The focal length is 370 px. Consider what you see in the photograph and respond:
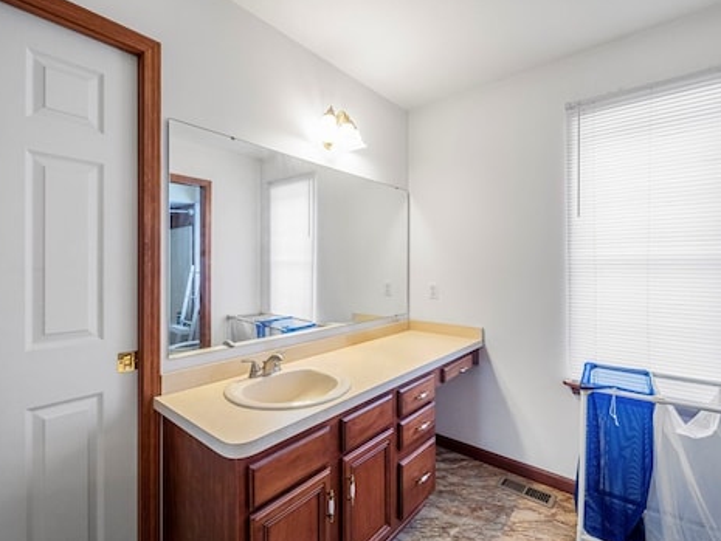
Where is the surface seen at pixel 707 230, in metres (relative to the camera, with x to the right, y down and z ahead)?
(1.62, -0.19, 1.79)

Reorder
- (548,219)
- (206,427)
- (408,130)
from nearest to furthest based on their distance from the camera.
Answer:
1. (206,427)
2. (548,219)
3. (408,130)

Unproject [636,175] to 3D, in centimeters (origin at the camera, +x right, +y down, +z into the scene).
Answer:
(143, -49, 196)

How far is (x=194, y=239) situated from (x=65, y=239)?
17.4 inches

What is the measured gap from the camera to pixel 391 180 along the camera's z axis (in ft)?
8.91

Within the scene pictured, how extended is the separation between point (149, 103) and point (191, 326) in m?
0.89

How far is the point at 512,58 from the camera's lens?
7.08ft

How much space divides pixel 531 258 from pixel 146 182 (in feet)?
6.81

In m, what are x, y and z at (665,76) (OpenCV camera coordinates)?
(1.52, -0.97, 1.88)

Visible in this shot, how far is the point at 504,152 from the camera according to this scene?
238 cm

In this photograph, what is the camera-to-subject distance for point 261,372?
5.47 feet

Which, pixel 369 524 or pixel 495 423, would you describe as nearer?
pixel 369 524

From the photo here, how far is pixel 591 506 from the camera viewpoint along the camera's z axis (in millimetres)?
1729

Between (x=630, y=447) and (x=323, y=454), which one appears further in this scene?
(x=630, y=447)

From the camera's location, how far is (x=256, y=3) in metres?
1.66

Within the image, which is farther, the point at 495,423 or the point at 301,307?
the point at 495,423

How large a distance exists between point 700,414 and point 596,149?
4.43ft

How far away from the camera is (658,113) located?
1.90m

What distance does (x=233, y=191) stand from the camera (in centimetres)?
172

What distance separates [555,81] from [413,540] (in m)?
2.59

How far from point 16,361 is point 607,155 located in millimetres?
2724

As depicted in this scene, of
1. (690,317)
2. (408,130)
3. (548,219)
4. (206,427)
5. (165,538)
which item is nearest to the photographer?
(206,427)

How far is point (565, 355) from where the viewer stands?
7.23 ft
